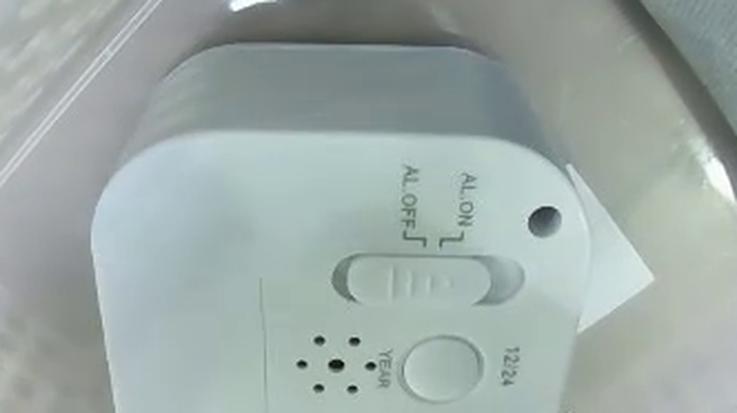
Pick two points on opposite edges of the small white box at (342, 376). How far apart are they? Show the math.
Actual size ≈ 6.6 cm
Edges: (109, 376), (564, 376)
Size in the image = 564 − 109 = 455 px
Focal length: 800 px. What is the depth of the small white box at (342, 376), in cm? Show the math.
Distance from the camera = focal length × actual size / size in the image = 800 × 6.6 / 455 = 11.6 cm
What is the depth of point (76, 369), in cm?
18.0
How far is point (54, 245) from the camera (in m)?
0.166
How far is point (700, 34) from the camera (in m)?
0.127
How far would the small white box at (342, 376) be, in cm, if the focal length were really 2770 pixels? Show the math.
Distance from the camera = focal length × actual size / size in the image = 2770 × 6.6 / 455 = 40.2 cm
